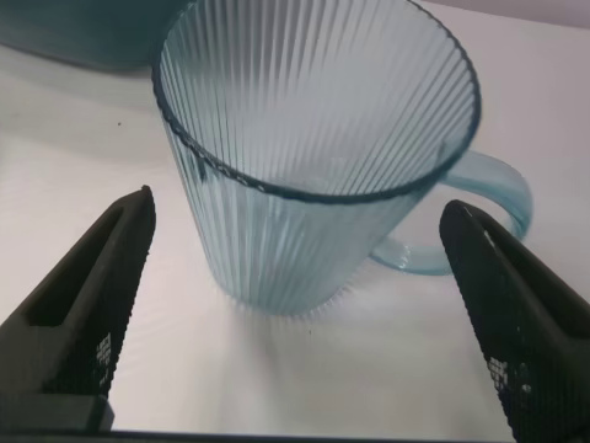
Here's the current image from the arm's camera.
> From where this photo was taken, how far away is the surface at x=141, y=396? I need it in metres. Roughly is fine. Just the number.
0.16
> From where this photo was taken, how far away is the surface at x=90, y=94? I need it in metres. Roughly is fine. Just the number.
0.23
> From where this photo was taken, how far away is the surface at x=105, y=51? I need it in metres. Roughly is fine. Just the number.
0.21
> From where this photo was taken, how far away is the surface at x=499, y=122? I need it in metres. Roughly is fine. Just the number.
0.27
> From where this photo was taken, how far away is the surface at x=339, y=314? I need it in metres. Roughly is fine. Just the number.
0.19
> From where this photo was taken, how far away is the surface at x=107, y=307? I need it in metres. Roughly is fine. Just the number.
0.09
